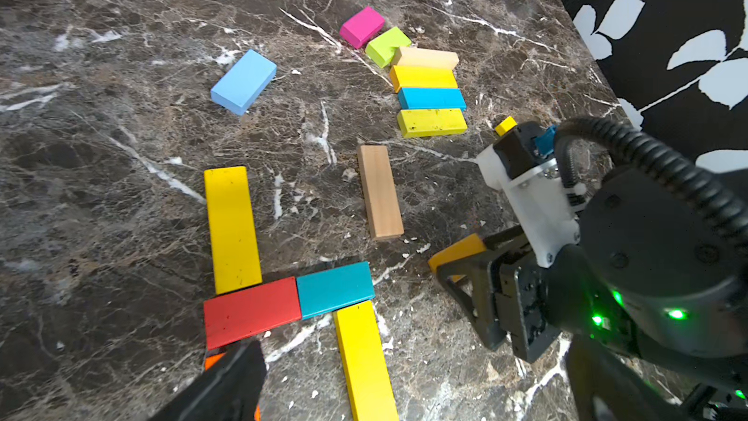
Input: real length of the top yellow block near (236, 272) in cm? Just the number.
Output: 9.0
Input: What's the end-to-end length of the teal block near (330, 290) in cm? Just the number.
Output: 5.8
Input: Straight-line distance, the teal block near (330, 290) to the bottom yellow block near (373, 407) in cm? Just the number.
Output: 8.5
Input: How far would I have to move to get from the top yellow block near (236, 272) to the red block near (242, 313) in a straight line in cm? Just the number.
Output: 2.7
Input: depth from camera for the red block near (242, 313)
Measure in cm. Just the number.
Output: 22.0
